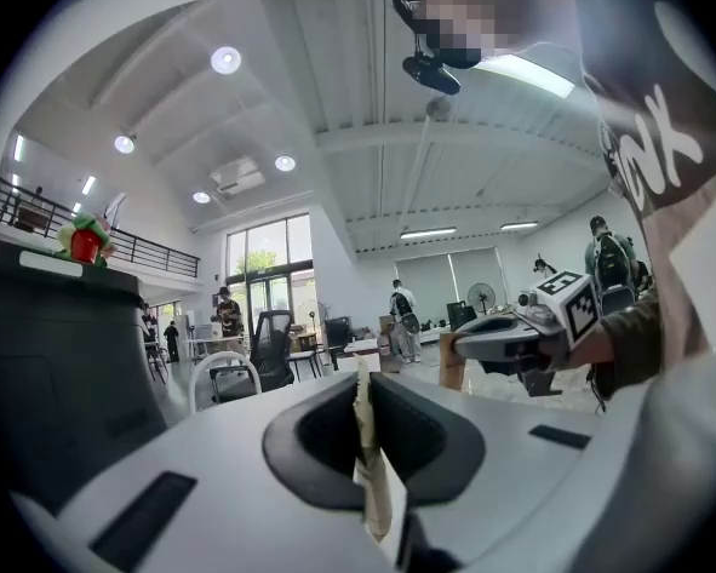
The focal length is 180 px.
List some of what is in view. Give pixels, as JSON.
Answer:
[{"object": "toothbrush", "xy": [368, 448]}]

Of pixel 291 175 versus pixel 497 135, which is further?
pixel 291 175

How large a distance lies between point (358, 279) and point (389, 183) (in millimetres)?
3141

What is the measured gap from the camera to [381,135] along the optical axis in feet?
4.683

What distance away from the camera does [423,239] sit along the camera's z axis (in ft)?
16.471

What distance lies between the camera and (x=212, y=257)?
223.89 inches

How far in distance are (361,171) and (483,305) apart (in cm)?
448.2

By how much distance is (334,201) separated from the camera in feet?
7.531

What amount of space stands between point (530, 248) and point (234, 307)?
28.901 ft

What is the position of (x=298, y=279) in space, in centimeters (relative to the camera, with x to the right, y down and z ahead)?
(-182.7, -22.2, 549.2)

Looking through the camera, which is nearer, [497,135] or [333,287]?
[497,135]

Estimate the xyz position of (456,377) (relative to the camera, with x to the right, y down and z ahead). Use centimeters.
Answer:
(12.7, 11.9, 20.7)

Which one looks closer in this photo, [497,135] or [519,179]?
[497,135]

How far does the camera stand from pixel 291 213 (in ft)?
18.727

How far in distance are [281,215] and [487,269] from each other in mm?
7000

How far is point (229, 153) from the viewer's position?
3.936m

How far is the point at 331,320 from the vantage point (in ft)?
14.744

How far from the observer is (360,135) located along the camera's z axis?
143.7 centimetres
